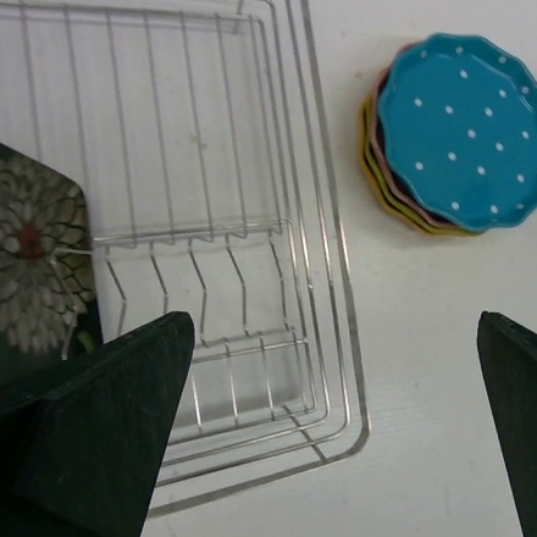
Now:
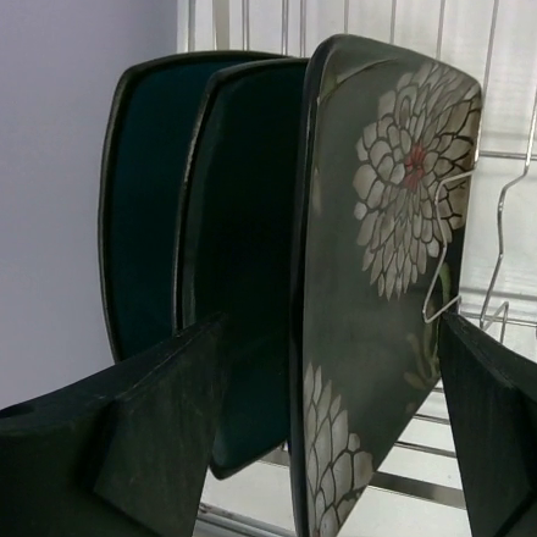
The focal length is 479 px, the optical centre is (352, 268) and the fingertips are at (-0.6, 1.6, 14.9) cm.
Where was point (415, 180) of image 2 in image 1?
[34, 256]
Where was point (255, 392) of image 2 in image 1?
out of view
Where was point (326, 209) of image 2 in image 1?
out of view
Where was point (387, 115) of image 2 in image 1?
out of view
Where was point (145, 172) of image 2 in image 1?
out of view
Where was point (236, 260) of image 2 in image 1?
out of view
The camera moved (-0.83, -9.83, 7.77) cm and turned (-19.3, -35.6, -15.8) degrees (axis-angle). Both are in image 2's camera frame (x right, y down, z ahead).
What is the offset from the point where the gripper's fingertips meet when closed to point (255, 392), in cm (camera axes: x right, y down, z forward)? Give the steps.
In image 1: out of view, so can't triangulate
Depth by eye ~ 19.1 cm
Right of the camera = (x - centre x) * depth / focal length = (255 - 352) * 19.1 / 479 = -3.9 cm
Down from the camera = (y - centre y) * depth / focal length = (392 - 268) * 19.1 / 479 = 4.9 cm
From the fingertips = (right, down, depth) - fingertips = (-3.9, 4.9, 19.1) - (-0.6, 1.6, 14.9) = (-3.3, 3.3, 4.2) cm
Between the fingers? no
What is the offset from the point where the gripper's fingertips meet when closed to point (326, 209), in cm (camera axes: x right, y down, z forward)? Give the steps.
In image 1: out of view, so can't triangulate
Depth by eye ~ 15.3 cm
Right of the camera = (x - centre x) * depth / focal length = (326 - 352) * 15.3 / 479 = -0.8 cm
Down from the camera = (y - centre y) * depth / focal length = (209 - 268) * 15.3 / 479 = -1.9 cm
From the fingertips = (right, down, depth) - fingertips = (-0.8, -1.9, 15.3) - (-0.6, 1.6, 14.9) = (-0.2, -3.5, 0.4) cm
Between the fingers? no
